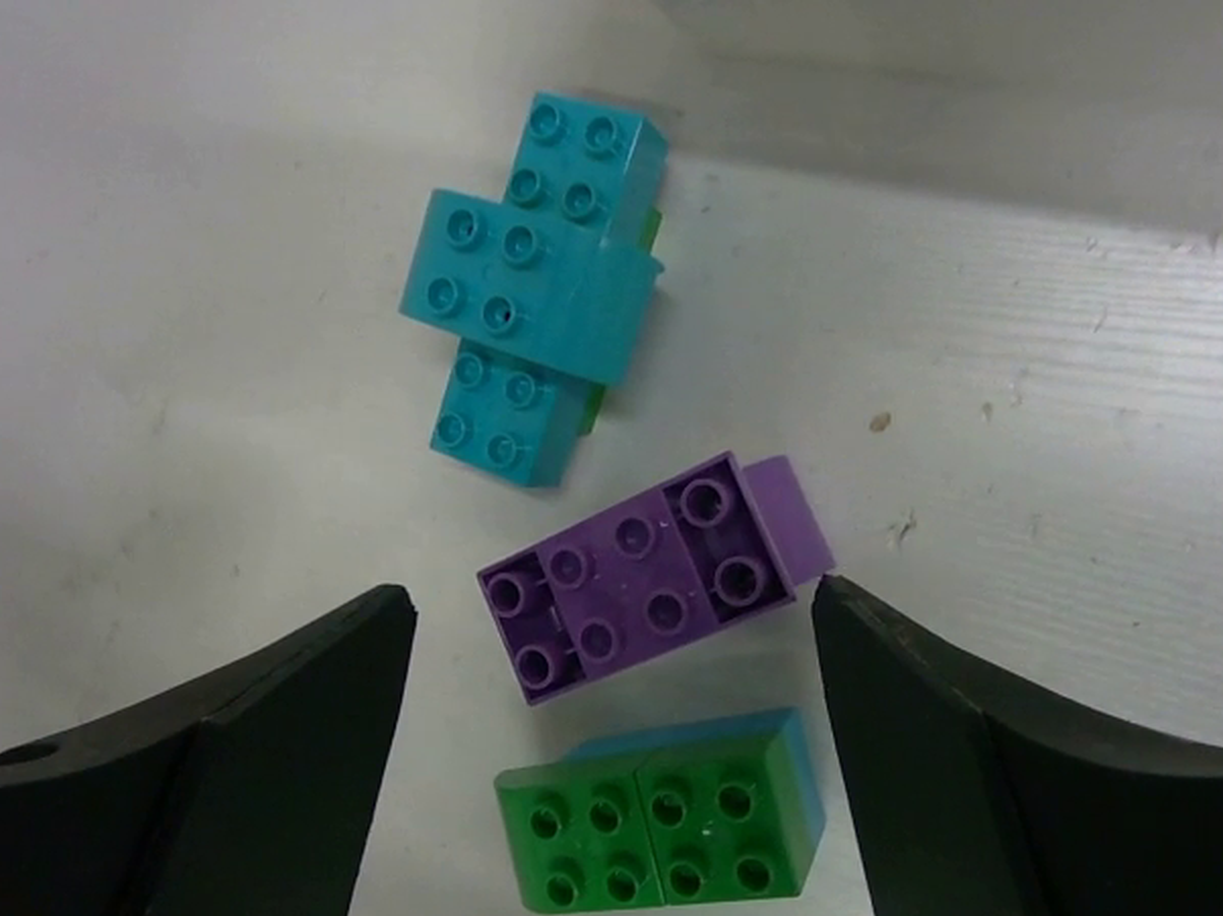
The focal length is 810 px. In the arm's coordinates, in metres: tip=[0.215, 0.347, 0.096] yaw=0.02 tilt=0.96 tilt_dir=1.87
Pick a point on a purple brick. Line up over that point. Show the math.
Purple brick: at (636, 579)
Going straight down, the gripper lands at: (638, 591)
Gap right in the picture ≈ 0.000 m
Gap up in the picture ≈ 0.002 m
Picture right, in the arm's axes = (cos(yaw), sin(yaw)) = (cos(0.02), sin(0.02)) = (1.000, 0.020)
Picture up, in the arm's axes = (-sin(yaw), cos(yaw)) = (-0.020, 1.000)
Move = gap right * picture right + gap up * picture up = 0.000 * (1.000, 0.020) + 0.002 * (-0.020, 1.000) = (0.000, 0.002) m
New position = tip + move = (0.215, 0.347) + (0.000, 0.002) = (0.215, 0.349) m
Length of the move = sqrt(0.000^2 + 0.002^2) = 0.002 m
Lined up to begin with (within 0.02 m)? 0.002 < 0.02, so yes
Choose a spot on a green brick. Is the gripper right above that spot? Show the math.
Green brick: at (657, 821)
Going straight down, the gripper lands at: (638, 591)
Gap right in the picture ≈ -0.004 m
Gap up in the picture ≈ -0.053 m
Picture right, in the arm's axes = (cos(yaw), sin(yaw)) = (cos(0.02), sin(0.02)) = (1.000, 0.020)
Picture up, in the arm's axes = (-sin(yaw), cos(yaw)) = (-0.020, 1.000)
Move = gap right * picture right + gap up * picture up = -0.004 * (1.000, 0.020) + (-0.053) * (-0.020, 1.000) = (-0.003, -0.053) m
New position = tip + move = (0.215, 0.347) + (-0.003, -0.053) = (0.212, 0.294) m
Length of the move = sqrt((-0.003)^2 + (-0.053)^2) = 0.053 m
Lined up (within 0.02 m)? 0.053 >= 0.02, so no
